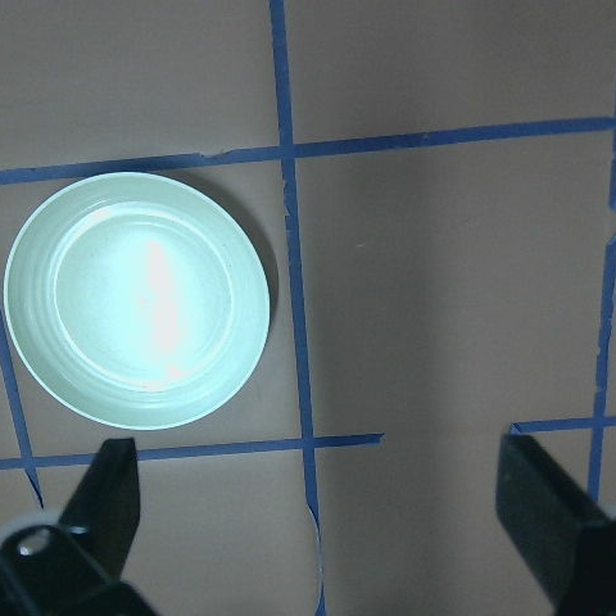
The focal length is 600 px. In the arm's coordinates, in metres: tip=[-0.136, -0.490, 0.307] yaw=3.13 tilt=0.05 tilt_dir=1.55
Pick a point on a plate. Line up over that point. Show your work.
Plate: at (136, 291)
Where the gripper would land: (297, 254)
Offset right in the image ≈ -0.124 m
Offset up in the image ≈ -0.026 m
Image right, in the arm's axes = (cos(yaw), sin(yaw)) = (cos(3.13), sin(3.13)) = (-1.000, 0.012)
Image up, in the arm's axes = (-sin(yaw), cos(yaw)) = (-0.012, -1.000)
Move = offset right * image right + offset up * image up = -0.124 * (-1.000, 0.012) + (-0.026) * (-0.012, -1.000) = (0.124, 0.025) m
New position = tip + move = (-0.136, -0.490) + (0.124, 0.025) = (-0.012, -0.465) m
Length of the move = sqrt(0.124^2 + 0.025^2) = 0.126 m
Lined up before the move (within 0.02 m)? 0.126 >= 0.02, so no
